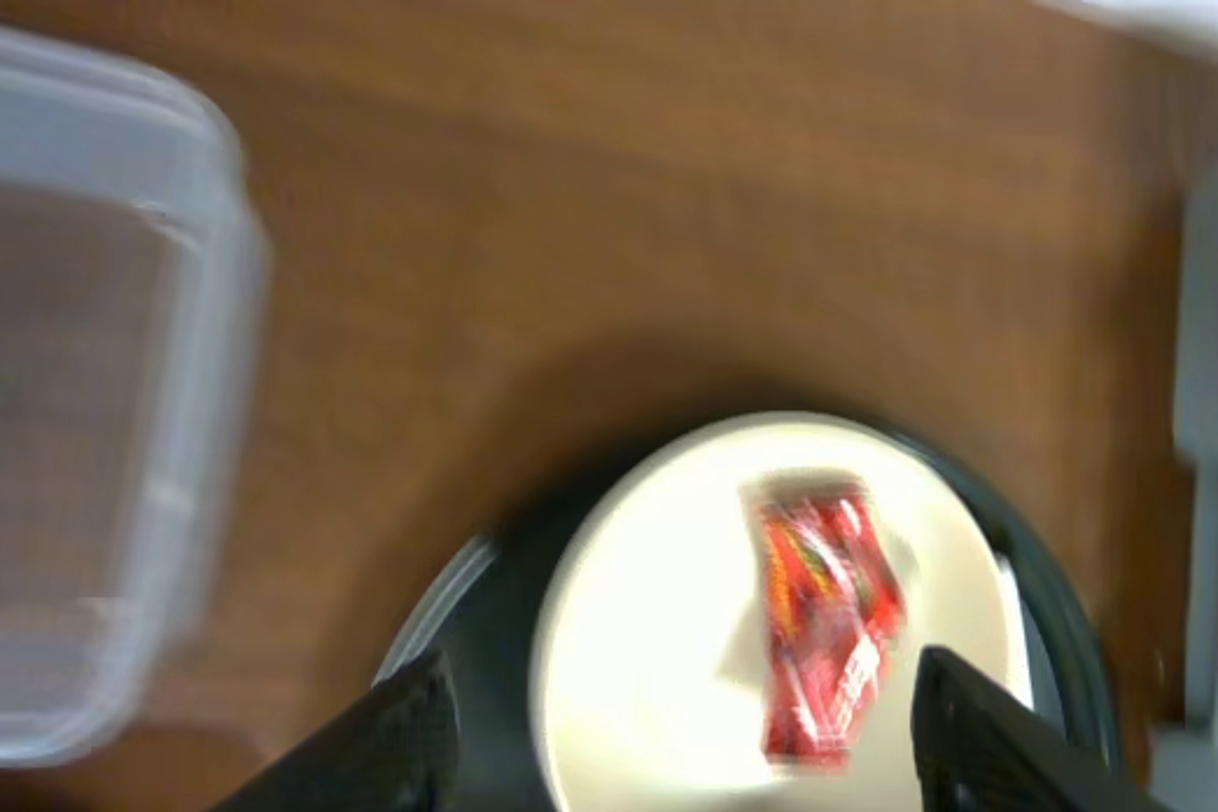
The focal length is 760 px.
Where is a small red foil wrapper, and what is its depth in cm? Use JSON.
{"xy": [836, 610], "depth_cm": 32.3}
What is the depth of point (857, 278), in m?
0.381
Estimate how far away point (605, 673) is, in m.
0.296
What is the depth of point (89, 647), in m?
0.272
